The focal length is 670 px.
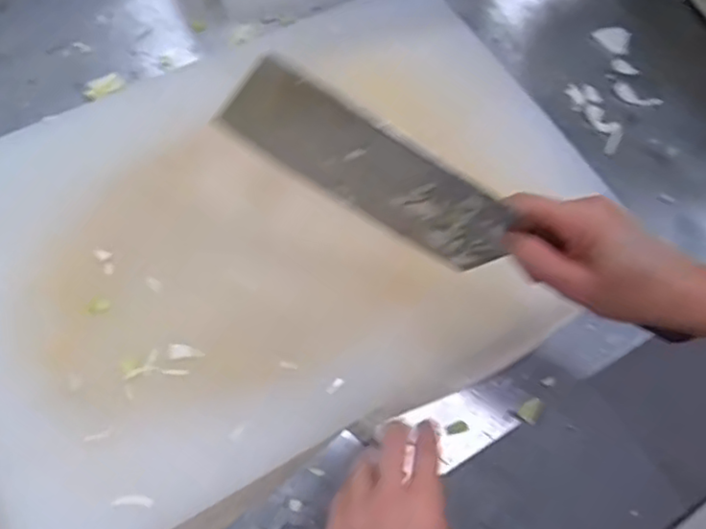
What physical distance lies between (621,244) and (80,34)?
519 millimetres

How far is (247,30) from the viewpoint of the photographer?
63.9 cm

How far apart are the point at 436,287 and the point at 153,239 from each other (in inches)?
8.98

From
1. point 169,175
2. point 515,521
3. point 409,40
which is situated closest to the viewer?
point 169,175

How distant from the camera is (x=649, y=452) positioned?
134.0 cm

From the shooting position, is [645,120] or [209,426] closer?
[209,426]

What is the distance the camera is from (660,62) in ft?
2.318

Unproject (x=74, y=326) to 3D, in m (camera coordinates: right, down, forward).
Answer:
(-0.208, 0.046, 0.484)

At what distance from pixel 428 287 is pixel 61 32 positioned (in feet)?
1.404

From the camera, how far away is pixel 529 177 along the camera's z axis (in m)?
0.632

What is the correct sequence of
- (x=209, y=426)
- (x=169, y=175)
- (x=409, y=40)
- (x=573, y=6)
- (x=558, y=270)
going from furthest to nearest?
(x=573, y=6) > (x=409, y=40) > (x=169, y=175) > (x=209, y=426) > (x=558, y=270)

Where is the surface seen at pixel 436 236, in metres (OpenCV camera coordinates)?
(0.057, -0.020, 0.472)

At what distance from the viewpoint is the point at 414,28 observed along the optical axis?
2.152ft

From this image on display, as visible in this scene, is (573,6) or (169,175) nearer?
(169,175)

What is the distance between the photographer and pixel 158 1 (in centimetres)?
65.5

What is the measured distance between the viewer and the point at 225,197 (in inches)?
20.98

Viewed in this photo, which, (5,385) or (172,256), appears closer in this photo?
(5,385)

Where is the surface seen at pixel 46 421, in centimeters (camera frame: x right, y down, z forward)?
(-21.4, 10.9, 45.5)

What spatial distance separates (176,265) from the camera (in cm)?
51.7

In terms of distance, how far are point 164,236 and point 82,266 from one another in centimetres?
6.7

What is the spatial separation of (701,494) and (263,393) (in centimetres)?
114.1

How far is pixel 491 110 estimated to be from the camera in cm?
64.4

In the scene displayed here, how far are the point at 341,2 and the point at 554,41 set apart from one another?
227mm
